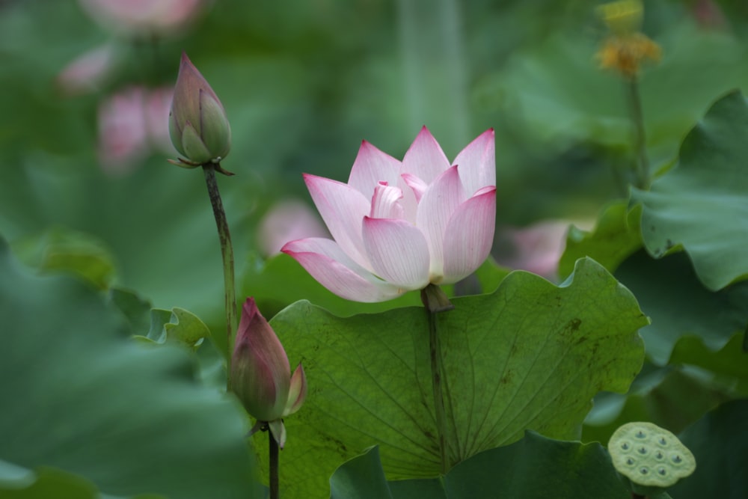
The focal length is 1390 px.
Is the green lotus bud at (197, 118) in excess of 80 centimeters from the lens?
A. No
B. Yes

B. Yes

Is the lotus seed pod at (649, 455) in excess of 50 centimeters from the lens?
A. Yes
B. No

A. Yes

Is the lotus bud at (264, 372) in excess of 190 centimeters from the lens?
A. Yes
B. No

B. No

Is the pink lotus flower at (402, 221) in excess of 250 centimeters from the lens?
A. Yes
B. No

B. No

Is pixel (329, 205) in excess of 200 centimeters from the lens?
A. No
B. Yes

A. No

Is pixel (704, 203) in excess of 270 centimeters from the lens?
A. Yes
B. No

B. No

